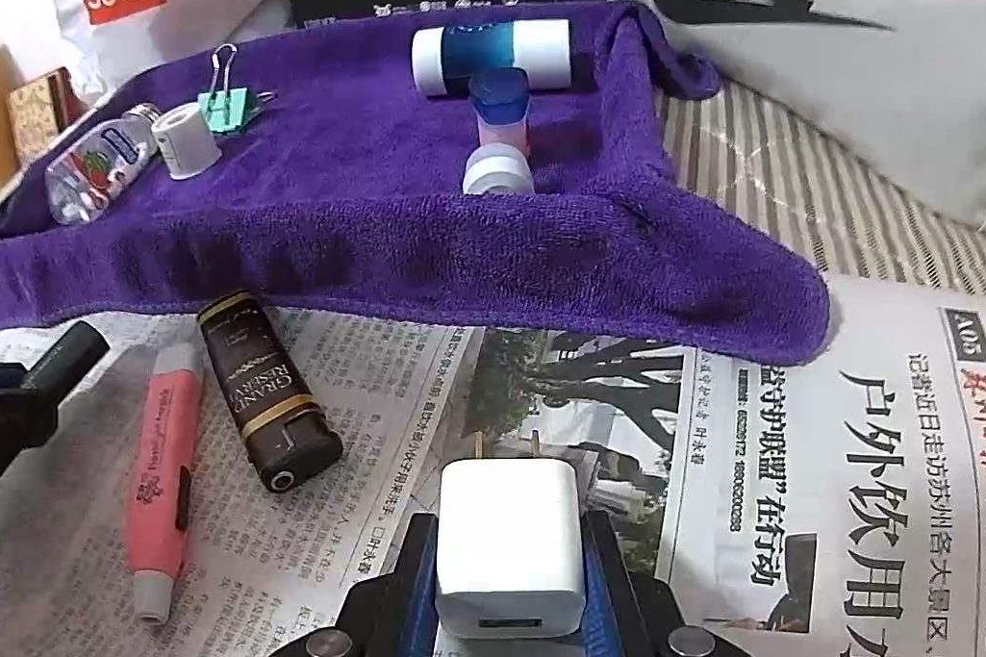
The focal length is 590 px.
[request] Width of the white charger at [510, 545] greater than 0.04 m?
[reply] no
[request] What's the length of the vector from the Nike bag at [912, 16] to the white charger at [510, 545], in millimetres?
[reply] approx 227 mm
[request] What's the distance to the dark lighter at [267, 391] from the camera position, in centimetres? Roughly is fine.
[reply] Around 15 cm.
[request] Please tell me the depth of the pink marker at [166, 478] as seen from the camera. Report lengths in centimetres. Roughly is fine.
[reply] That's 13 cm.
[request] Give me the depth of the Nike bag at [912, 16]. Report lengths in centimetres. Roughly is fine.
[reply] About 15 cm.
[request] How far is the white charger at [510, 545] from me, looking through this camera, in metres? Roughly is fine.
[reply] The camera is 0.10 m from the white charger at [510, 545].
